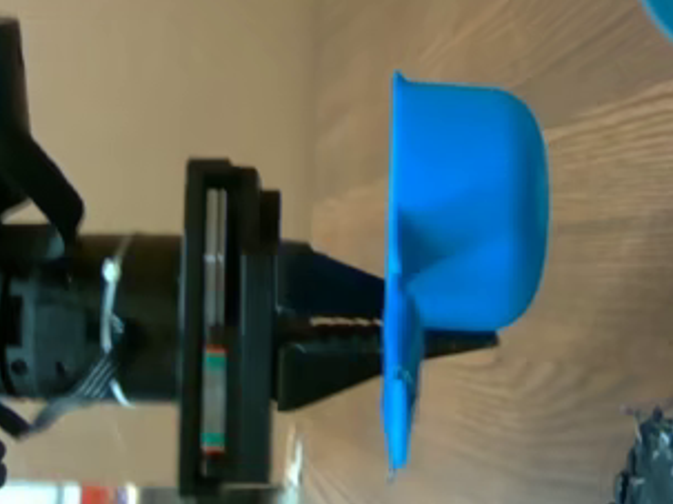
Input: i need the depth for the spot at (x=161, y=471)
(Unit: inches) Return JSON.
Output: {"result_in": 31.6}
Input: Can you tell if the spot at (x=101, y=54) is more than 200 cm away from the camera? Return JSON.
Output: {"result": false}
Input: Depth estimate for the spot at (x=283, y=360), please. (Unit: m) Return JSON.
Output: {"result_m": 0.211}
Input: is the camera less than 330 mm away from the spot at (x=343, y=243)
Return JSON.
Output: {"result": false}
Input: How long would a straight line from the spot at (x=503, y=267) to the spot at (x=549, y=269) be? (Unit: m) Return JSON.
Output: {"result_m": 0.300}
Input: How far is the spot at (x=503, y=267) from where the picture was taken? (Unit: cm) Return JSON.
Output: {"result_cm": 21.1}
